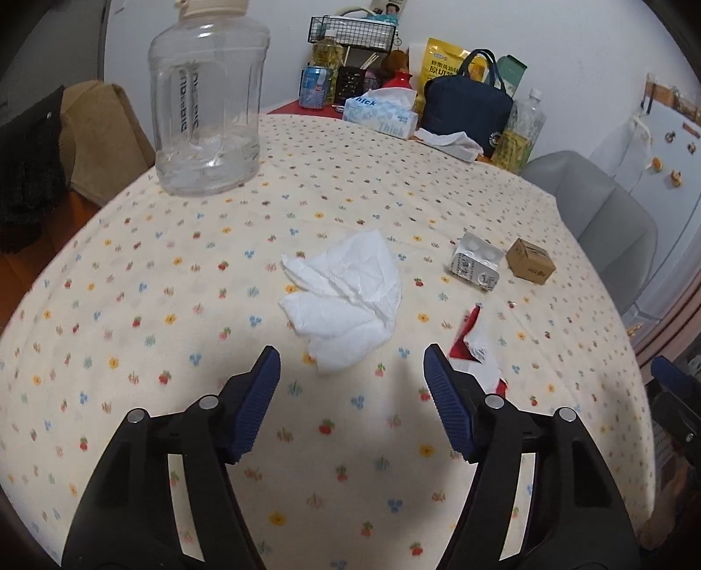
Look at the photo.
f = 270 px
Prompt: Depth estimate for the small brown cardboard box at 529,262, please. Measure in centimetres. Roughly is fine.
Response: The depth is 22 cm.

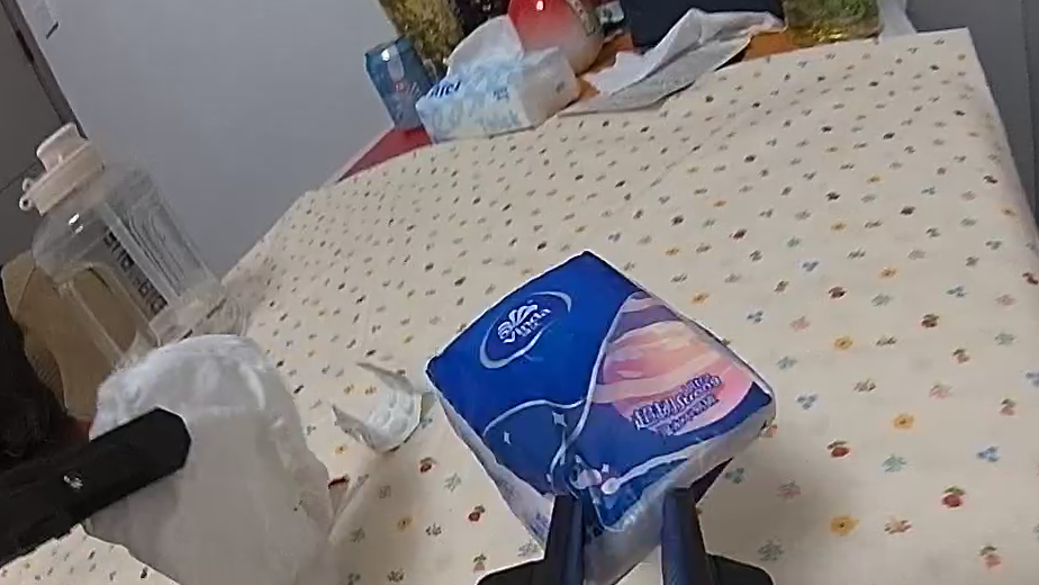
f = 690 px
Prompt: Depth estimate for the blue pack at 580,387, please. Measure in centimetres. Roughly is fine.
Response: The depth is 14 cm.

